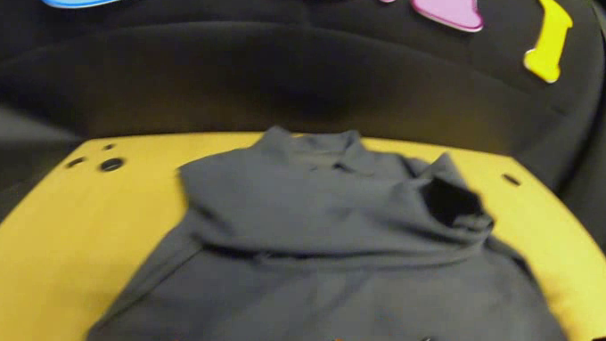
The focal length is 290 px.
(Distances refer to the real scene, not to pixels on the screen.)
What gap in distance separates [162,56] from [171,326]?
0.444 m

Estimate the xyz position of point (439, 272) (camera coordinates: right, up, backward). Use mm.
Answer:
(148, -112, -257)

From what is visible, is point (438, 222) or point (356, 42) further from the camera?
point (356, 42)

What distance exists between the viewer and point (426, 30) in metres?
0.392

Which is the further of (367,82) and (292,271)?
(367,82)

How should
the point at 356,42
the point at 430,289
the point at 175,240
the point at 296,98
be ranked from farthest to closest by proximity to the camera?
1. the point at 296,98
2. the point at 356,42
3. the point at 175,240
4. the point at 430,289

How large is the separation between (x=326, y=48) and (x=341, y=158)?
0.209 metres

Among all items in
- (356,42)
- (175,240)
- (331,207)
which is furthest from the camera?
(356,42)

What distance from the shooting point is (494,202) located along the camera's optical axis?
421mm

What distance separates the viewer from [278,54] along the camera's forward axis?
1.405 ft

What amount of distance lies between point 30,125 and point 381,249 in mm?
724

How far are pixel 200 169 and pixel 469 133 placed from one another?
1.824ft

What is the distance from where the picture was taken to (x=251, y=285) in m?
0.231

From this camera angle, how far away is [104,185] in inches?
14.66

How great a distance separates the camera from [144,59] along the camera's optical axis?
1.299 ft

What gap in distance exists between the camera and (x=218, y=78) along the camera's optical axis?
0.453 meters

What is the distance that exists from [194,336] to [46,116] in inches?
23.79

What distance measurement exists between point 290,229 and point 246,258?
0.055m

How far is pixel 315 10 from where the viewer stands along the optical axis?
1.220 feet

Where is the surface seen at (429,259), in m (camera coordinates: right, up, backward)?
(0.136, -0.097, -0.263)

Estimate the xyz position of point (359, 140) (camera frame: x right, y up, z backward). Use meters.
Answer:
(0.107, 0.067, -0.532)

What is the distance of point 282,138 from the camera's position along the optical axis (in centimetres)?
50.3

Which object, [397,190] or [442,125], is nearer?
[397,190]
